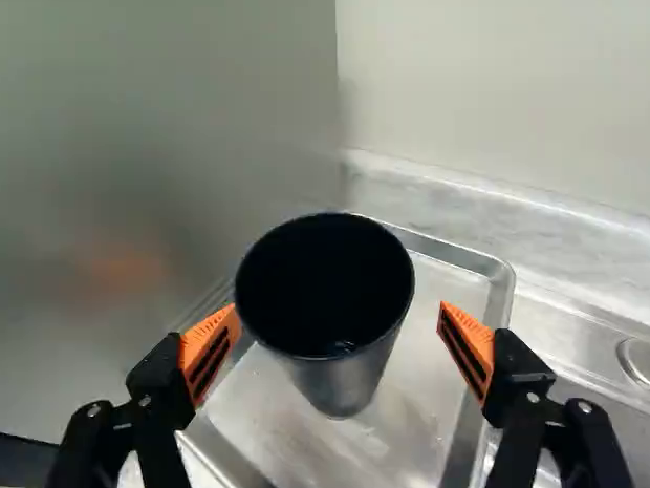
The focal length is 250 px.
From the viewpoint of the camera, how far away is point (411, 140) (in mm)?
325

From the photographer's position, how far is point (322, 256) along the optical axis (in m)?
0.170

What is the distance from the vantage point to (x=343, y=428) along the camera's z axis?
8.56 inches

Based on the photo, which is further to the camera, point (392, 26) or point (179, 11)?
point (392, 26)

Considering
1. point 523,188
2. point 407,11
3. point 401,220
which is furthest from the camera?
point 401,220

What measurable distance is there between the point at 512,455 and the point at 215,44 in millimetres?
247

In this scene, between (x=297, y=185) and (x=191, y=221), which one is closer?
(x=191, y=221)

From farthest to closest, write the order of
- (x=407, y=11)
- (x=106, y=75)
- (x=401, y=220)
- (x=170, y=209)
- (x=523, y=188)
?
(x=401, y=220) → (x=523, y=188) → (x=407, y=11) → (x=170, y=209) → (x=106, y=75)

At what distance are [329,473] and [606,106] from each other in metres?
0.400

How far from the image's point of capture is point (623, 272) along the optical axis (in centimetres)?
25.0

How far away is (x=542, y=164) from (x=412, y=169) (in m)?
0.140

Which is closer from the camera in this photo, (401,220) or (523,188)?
(523,188)

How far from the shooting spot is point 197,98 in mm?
163

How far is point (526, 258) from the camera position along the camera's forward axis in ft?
0.987

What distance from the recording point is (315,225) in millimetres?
156

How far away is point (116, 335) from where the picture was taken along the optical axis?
0.577ft

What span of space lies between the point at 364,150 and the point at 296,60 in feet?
0.587

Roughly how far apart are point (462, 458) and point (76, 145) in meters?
0.314

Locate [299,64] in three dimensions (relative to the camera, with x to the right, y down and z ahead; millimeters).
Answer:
(-21, -151, 217)

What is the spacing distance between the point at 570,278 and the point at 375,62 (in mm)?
349

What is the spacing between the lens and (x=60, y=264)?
0.138m

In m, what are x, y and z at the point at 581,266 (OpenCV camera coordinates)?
(0.299, 0.026, 0.271)

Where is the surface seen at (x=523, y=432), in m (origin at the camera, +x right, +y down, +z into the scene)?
(0.073, 0.069, 0.084)
